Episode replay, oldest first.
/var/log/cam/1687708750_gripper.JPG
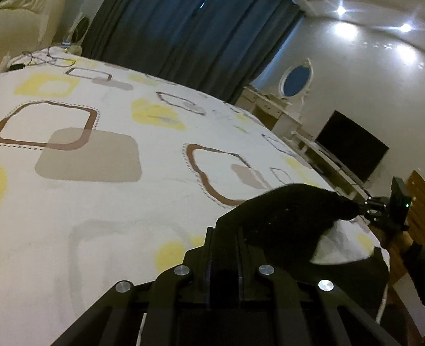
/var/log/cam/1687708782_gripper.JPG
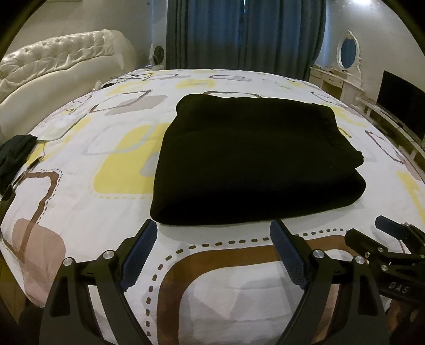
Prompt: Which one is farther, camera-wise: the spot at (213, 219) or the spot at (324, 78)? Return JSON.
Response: {"result": "spot at (324, 78)"}

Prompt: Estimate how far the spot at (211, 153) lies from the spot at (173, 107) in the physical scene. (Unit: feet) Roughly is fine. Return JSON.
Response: {"result_ft": 1}

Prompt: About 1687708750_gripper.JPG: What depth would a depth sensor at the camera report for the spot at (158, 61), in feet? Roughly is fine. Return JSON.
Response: {"result_ft": 8}

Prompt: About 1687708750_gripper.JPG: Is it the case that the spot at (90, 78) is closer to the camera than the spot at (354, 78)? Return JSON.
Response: {"result": true}

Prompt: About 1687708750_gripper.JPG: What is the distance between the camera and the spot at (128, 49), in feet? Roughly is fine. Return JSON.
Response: {"result_ft": 7}

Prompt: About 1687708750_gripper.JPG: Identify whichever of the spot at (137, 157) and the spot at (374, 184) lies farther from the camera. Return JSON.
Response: {"result": "spot at (374, 184)"}

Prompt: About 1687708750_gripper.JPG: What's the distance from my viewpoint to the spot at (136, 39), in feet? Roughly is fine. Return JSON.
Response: {"result_ft": 7}

